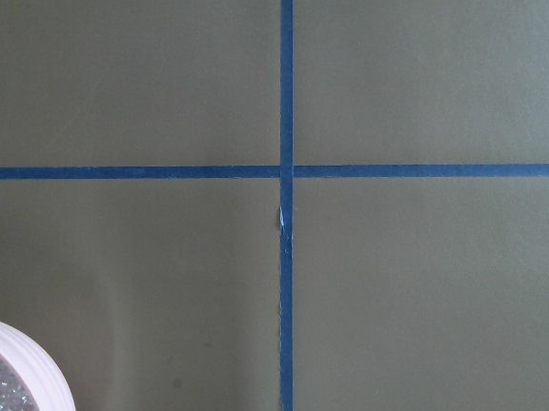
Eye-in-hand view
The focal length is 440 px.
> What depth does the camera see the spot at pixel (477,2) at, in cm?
The camera is 35.7 cm from the spot at pixel (477,2).
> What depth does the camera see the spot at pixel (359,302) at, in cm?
The camera is 35.2 cm from the spot at pixel (359,302).
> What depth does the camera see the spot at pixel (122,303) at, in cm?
The camera is 35.9 cm from the spot at pixel (122,303).
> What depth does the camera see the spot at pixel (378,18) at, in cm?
The camera is 36.0 cm from the spot at pixel (378,18).
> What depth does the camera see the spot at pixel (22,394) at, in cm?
The camera is 31.6 cm from the spot at pixel (22,394).
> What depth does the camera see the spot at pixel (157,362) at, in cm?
The camera is 35.6 cm from the spot at pixel (157,362).
